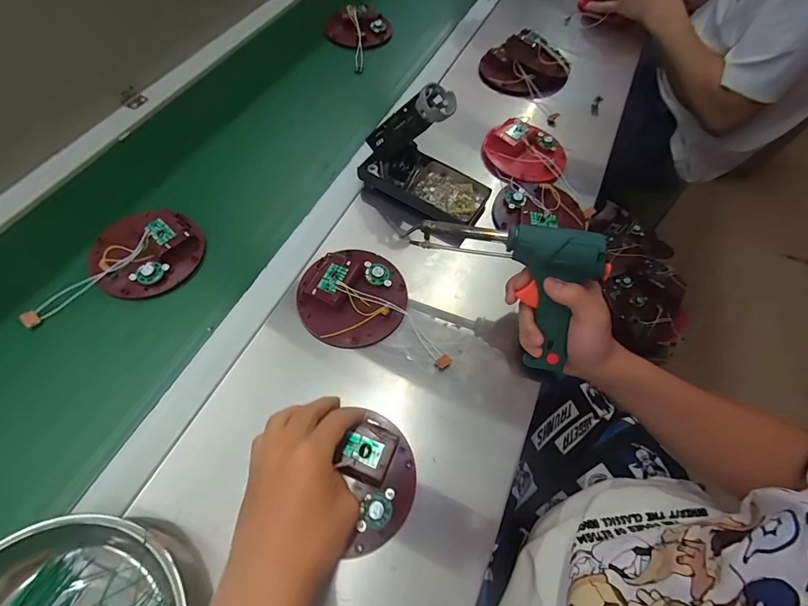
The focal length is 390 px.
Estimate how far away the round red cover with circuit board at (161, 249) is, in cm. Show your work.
Edge pixels: (89, 252), (205, 252)
Physical size ≈ 13.3 cm
Apparent size = 205 − 89 = 116 px
Depth = focal length × physical size / apparent size = 390 × 13.3 / 116 = 44.7 cm
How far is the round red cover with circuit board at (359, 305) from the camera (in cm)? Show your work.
Edge pixels: (296, 298), (408, 298)
Physical size ≈ 12.5 cm
Apparent size = 408 − 296 = 112 px
Depth = focal length × physical size / apparent size = 390 × 12.5 / 112 = 43.5 cm
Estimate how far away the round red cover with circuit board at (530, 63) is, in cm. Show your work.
Edge pixels: (478, 67), (571, 67)
Physical size ≈ 15.8 cm
Apparent size = 571 − 478 = 93 px
Depth = focal length × physical size / apparent size = 390 × 15.8 / 93 = 66.3 cm
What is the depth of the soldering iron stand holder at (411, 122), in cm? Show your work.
Edge pixels: (370, 147), (452, 91)
Physical size ≈ 11.7 cm
Apparent size = √((452 − 370)² + (147 − 91)²) = 99 px
Depth = focal length × physical size / apparent size = 390 × 11.7 / 99 = 46.1 cm
